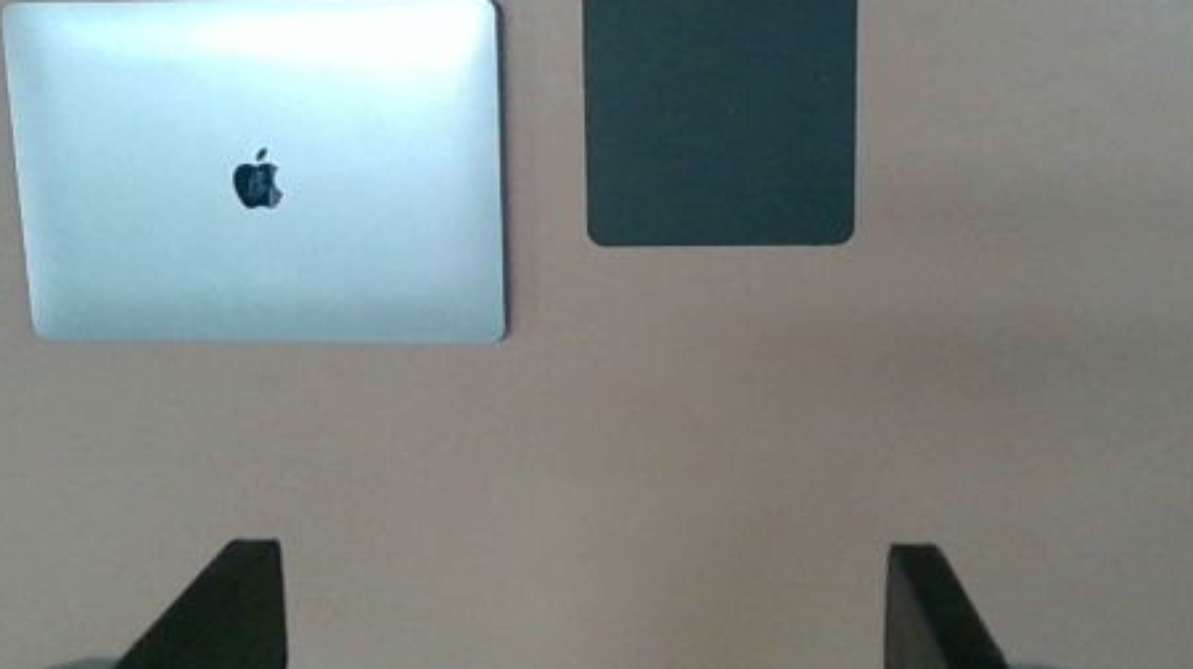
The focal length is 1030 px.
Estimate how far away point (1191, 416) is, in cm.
64.6
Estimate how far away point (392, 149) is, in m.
0.624
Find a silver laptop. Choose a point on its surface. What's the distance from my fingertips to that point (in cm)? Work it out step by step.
Where the fingertips would meet: pixel (584, 597), depth ~ 16.4 cm
Silver laptop: pixel (249, 170), depth ~ 62.9 cm
Forward = object depth - fingertip depth = 62.9 - 16.4 = 46.5 cm
Right of the fingertips ~ -23.5 cm
Down from the fingertips ~ -8.6 cm
Distance = sqrt(forward**2 + right**2 + down**2) = sqrt(46.5**2 + (-23.5)**2 + (-8.6)**2) = 52.8 cm
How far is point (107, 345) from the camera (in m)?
0.659
